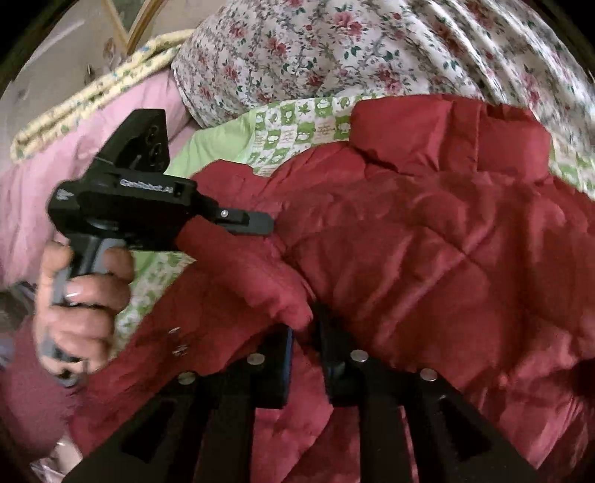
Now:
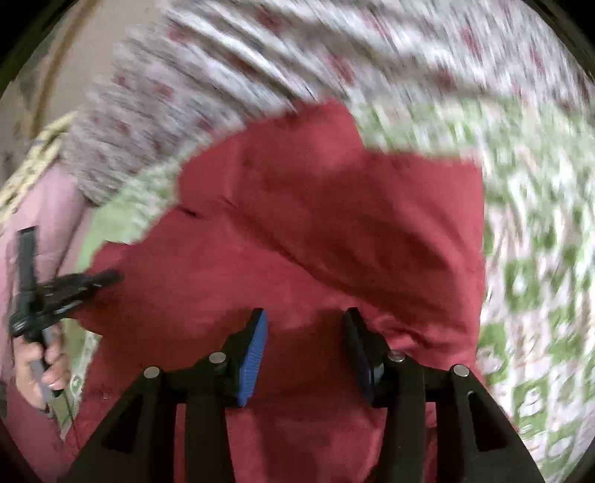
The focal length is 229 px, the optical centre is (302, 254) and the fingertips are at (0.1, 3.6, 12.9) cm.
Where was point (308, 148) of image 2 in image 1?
[524, 149]
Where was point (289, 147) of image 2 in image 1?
[506, 138]
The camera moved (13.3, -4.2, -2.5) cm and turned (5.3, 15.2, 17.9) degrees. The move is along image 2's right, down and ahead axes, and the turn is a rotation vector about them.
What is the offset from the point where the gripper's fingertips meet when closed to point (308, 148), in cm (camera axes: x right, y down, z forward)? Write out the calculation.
Same point in image 1: (524, 149)
Lens distortion: too large to triangulate
Depth by eye ≈ 21.1 cm
Right of the camera ≈ 0.6 cm
Down from the camera ≈ -10.5 cm
From the fingertips = (right, down, depth) − fingertips = (0.6, -10.5, 21.1) − (0.1, 3.6, 12.9) = (0.5, -14.1, 8.2) cm
Between the fingers? no
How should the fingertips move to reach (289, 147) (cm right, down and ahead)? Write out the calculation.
Same point in image 1: (506, 138)
Lens distortion: too large to triangulate
Depth by eye ≈ 21.8 cm
Right of the camera ≈ -1.3 cm
Down from the camera ≈ -11.0 cm
From the fingertips = (right, down, depth) − fingertips = (-1.3, -11.0, 21.8) − (0.1, 3.6, 12.9) = (-1.4, -14.6, 8.9) cm
Between the fingers? no
